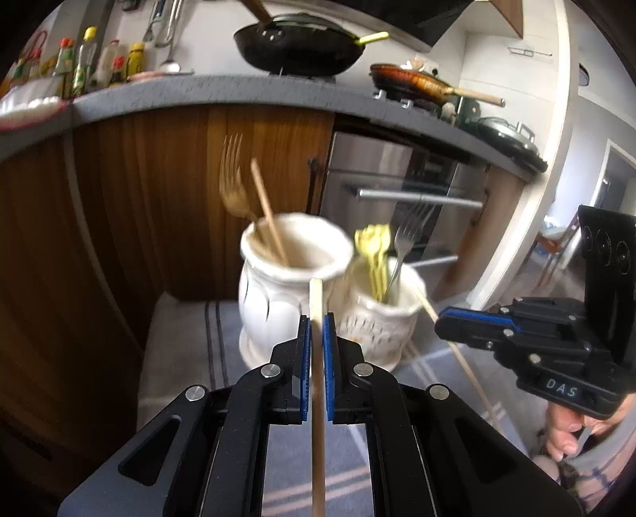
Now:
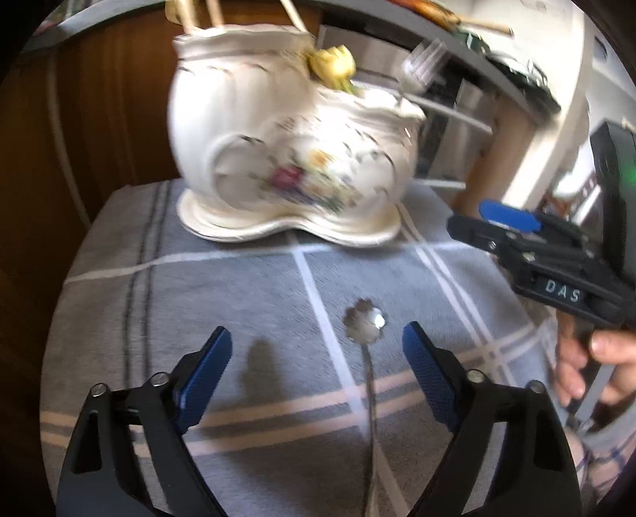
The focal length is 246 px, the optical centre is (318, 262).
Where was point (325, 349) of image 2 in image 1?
[355, 444]
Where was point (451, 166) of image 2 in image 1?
[445, 242]
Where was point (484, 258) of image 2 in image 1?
[465, 357]
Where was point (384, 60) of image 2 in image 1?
[388, 160]
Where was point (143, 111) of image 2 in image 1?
[170, 215]
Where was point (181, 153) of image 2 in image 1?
[255, 336]
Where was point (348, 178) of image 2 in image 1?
[371, 350]
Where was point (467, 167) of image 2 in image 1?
[459, 238]
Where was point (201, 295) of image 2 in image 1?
hidden
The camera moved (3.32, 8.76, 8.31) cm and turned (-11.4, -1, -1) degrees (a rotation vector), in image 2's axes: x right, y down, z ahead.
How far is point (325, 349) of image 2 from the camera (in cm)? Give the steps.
Match in image 1: (355, 444)
Lens distortion: too large to triangulate
Depth ~ 14.0 cm
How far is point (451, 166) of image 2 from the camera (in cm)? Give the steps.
Match in image 1: (445, 242)
Lens distortion: too large to triangulate
Depth ~ 63.0 cm
